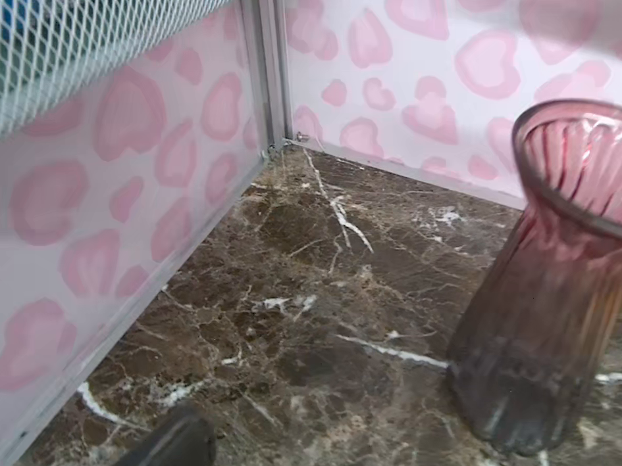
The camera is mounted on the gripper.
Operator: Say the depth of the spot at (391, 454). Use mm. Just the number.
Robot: 318
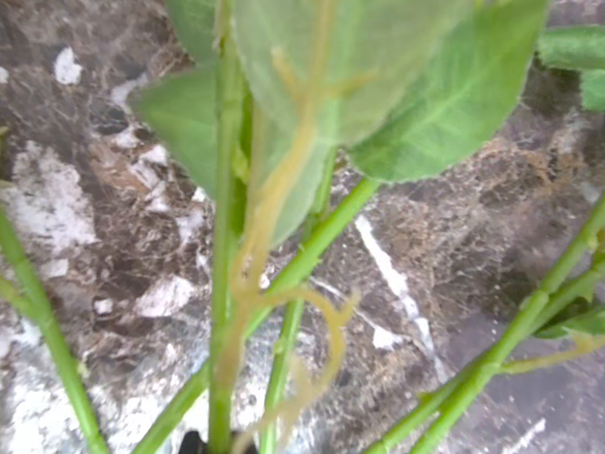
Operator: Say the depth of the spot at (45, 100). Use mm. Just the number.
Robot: 104
